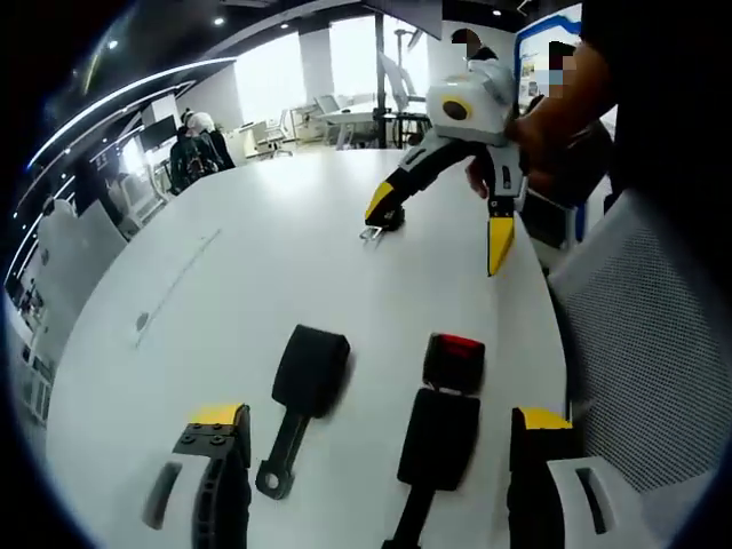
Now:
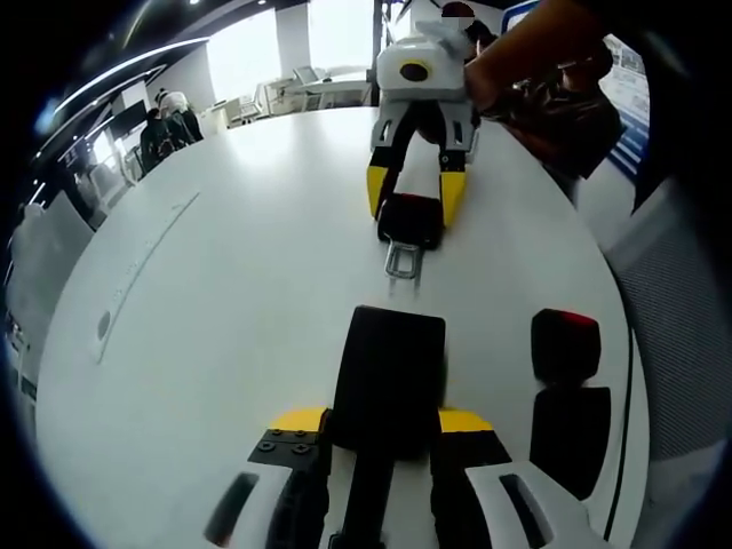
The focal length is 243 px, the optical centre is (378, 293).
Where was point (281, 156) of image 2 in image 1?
[292, 197]
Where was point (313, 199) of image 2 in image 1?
[309, 238]
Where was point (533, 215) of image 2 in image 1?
[481, 248]
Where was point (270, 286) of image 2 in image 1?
[271, 298]
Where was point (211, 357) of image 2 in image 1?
[228, 339]
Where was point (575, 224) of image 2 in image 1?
[528, 253]
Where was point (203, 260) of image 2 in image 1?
[228, 277]
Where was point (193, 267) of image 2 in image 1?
[221, 281]
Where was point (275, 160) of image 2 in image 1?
[287, 201]
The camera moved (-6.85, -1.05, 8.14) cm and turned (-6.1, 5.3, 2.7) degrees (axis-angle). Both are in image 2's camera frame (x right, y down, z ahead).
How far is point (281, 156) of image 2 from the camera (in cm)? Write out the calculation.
Same point in image 1: (292, 197)
Lens distortion: too large to triangulate
Depth ≈ 32.0 cm
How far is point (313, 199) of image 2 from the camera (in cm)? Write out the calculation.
Same point in image 1: (309, 238)
Lens distortion: too large to triangulate
Depth ≈ 23.7 cm
